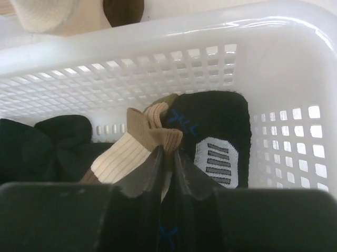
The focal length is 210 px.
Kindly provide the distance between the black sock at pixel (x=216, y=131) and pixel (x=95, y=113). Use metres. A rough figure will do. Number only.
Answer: 0.13
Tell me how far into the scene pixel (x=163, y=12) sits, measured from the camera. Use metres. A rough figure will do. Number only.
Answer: 0.22
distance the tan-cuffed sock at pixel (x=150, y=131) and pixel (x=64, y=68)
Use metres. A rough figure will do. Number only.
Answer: 0.07
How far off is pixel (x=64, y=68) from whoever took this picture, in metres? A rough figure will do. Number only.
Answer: 0.13
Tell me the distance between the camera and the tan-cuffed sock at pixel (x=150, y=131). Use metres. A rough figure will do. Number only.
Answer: 0.15
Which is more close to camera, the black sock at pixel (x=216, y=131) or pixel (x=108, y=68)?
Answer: pixel (x=108, y=68)
